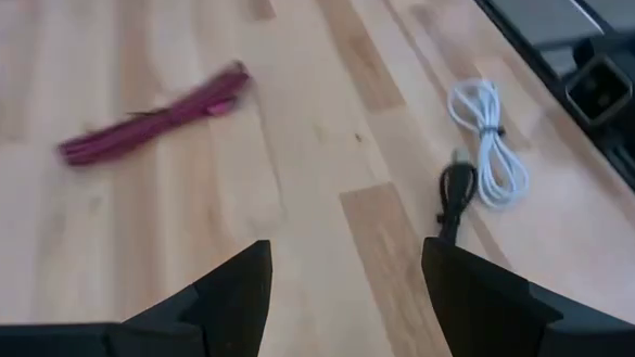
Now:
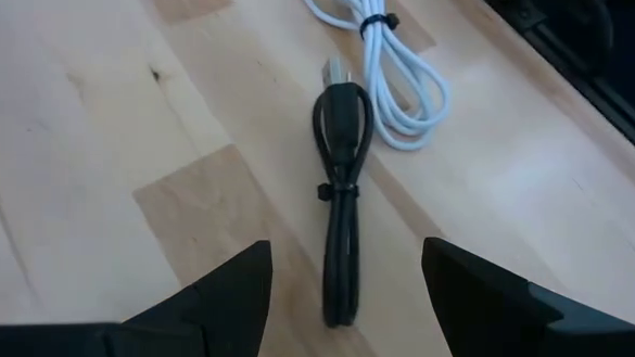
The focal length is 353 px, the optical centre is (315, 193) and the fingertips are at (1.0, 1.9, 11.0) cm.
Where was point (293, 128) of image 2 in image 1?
[428, 182]
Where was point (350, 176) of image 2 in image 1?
[456, 212]
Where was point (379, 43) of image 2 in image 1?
[490, 143]
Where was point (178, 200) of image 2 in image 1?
[361, 204]
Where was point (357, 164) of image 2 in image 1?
[461, 207]
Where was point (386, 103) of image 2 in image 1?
[487, 178]
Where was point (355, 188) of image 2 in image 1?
[458, 219]
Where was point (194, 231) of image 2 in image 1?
[367, 222]
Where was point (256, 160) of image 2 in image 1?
[404, 193]
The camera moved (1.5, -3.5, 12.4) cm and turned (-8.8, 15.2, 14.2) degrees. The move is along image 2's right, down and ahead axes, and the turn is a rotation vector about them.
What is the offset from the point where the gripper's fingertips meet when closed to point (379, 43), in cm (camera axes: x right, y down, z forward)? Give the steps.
Match in image 1: (490, 143)
Lens distortion: small
Corrected for the turn = (490, 143) rotated by (8.8, -15.2, -14.2) degrees = (367, 64)
Parallax in y = 64 − 43 = 21 px
Pixels from centre = 64 − 193 = -129 px
Depth = (focal length × move down − pixels from centre × move ahead) ÷ parallax = (353 × (-3.5) − (-129) × 12.4) ÷ 21 = (-1235.5 − (-1599.6)) ÷ 21 = 364.1 ÷ 21 = 17.3 cm
Right of the camera = (x − centre x) × depth ÷ focal length = (379 − 315) × 17.3 ÷ 353 = 3.1 cm
Down from the camera = (y − centre y) × depth ÷ focal length = (43 − 193) × 17.3 ÷ 353 = -7.4 cm
Offset = (right, down, depth) − fingertips = (3.1, -7.4, 17.3) − (1.0, 1.9, 11.0) = (2.1, -9.3, 6.3) cm
Between the fingers? no
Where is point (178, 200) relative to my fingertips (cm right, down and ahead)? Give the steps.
Match in image 1: (361, 204)
Lens distortion: small
Corrected for the turn = (361, 204) rotated by (8.8, -15.2, -14.2) degrees = (262, 150)
Parallax in x = 262 − 178 = 84 px
Pixels from centre = 262 − 315 = -53 px
Depth = (focal length × move right − pixels from centre × move ahead) ÷ parallax = (353 × 1.5 − (-53) × 12.4) ÷ 84 = (529.5 − (-657.2)) ÷ 84 = 1186.7 ÷ 84 = 14.1 cm
Right of the camera = (x − centre x) × depth ÷ focal length = (178 − 315) × 14.1 ÷ 353 = -5.5 cm
Down from the camera = (y − centre y) × depth ÷ focal length = (200 − 193) × 14.1 ÷ 353 = 0.3 cm
Offset = (right, down, depth) − fingertips = (-5.5, 0.3, 14.1) − (1.0, 1.9, 11.0) = (-6.5, -1.6, 3.1) cm
Between the fingers? no
